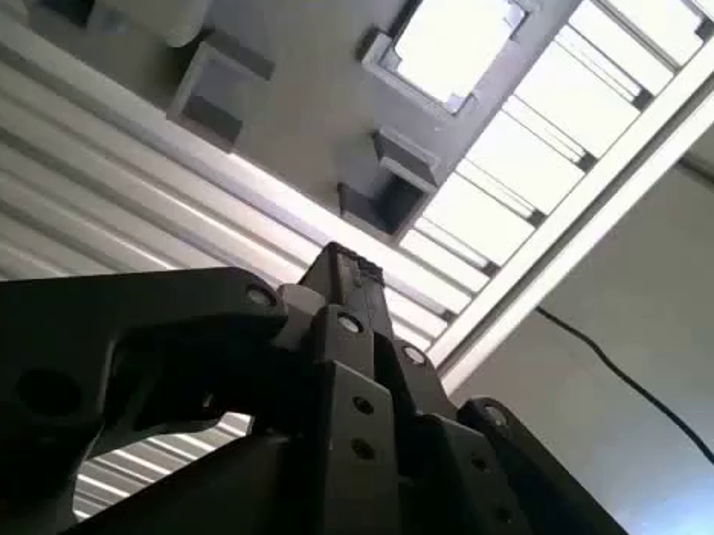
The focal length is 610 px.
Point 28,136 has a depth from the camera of 0.31 meters.
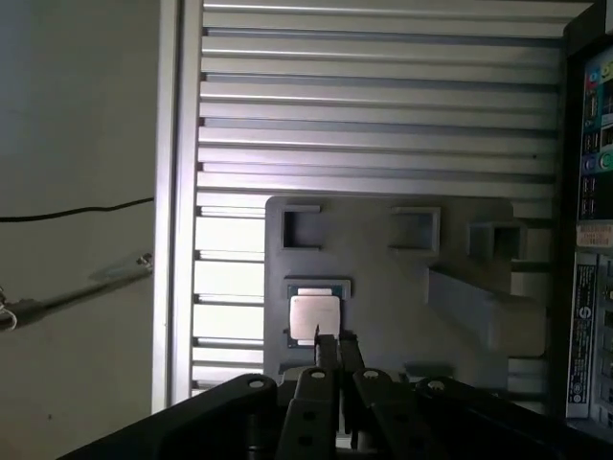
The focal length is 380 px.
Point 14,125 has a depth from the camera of 1.18 meters.
